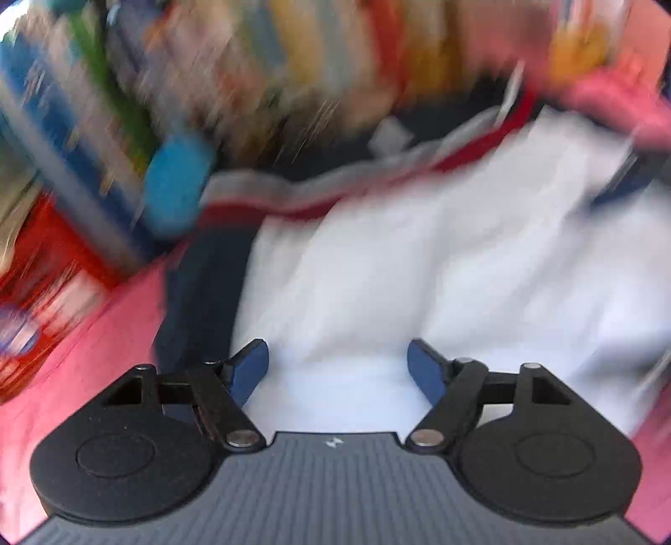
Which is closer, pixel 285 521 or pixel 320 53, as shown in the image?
pixel 285 521

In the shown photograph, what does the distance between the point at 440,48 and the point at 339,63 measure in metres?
0.11

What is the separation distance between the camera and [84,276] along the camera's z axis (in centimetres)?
19.8

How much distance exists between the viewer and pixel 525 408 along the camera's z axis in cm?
6.6

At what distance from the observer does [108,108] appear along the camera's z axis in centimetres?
15.2

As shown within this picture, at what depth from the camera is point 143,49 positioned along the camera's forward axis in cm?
14.3

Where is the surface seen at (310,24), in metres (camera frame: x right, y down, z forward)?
(-0.026, -0.214, 0.201)

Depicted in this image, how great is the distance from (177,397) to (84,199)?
7.49 inches

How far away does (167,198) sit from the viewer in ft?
0.71

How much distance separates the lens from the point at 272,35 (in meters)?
0.19

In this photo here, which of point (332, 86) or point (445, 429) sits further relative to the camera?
point (332, 86)

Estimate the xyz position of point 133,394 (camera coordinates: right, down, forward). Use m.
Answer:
(-0.065, 0.037, 0.077)

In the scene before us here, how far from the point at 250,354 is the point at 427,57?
31.1cm

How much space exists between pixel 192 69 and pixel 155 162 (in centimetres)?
7.8

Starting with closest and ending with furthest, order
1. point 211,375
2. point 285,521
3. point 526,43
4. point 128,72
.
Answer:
1. point 285,521
2. point 211,375
3. point 128,72
4. point 526,43

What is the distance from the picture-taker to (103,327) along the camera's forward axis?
239mm

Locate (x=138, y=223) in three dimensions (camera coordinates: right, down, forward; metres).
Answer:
(-0.165, -0.043, 0.213)

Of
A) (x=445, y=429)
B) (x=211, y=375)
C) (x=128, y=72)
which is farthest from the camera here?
(x=128, y=72)

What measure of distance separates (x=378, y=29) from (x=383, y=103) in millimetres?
79

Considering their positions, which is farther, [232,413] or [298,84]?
[298,84]

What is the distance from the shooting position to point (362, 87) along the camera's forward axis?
0.26m

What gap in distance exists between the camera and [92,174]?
0.545 ft

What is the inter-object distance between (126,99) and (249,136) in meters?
0.11
